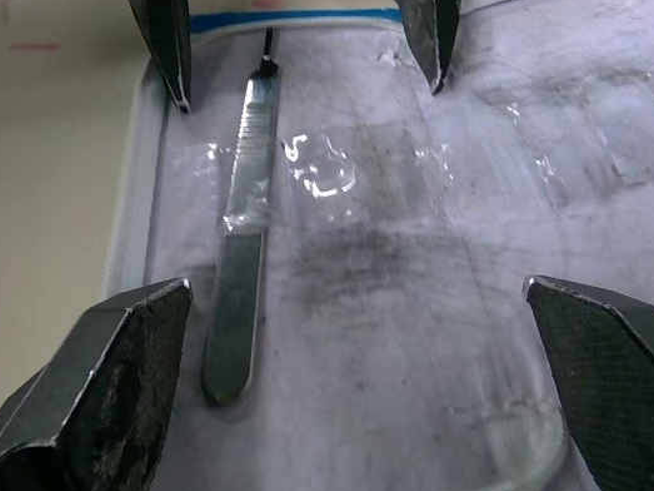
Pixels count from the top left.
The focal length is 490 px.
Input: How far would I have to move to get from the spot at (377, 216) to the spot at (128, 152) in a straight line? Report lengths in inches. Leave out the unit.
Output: 2.9
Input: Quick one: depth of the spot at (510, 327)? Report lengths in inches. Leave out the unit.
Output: 4.1
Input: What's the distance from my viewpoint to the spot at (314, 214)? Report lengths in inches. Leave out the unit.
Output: 4.8
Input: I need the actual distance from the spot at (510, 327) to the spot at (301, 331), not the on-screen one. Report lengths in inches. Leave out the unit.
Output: 1.7
